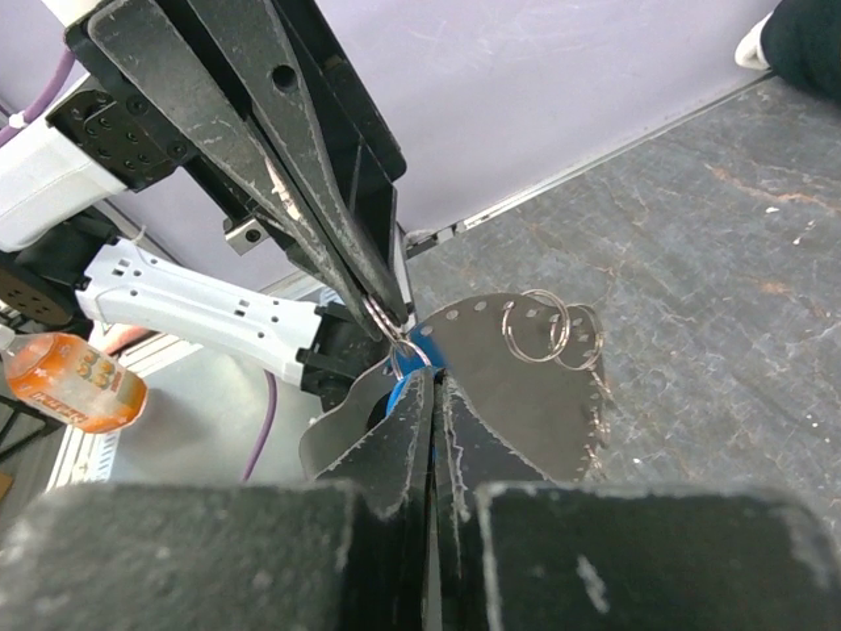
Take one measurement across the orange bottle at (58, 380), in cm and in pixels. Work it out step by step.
Physical size ≈ 10.2 cm
Opposite edges: (42, 410), (81, 339)
Apparent size = √((81 - 42)² + (410 - 339)²) = 81 px
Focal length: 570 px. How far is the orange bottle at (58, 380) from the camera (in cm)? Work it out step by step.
Depth = focal length × physical size / apparent size = 570 × 10.2 / 81 = 71.8 cm
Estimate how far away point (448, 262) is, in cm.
71.1
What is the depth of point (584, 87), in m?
0.711
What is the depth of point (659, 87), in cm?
72.9
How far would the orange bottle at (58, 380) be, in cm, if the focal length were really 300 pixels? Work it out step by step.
Depth = focal length × physical size / apparent size = 300 × 10.2 / 81 = 37.8 cm
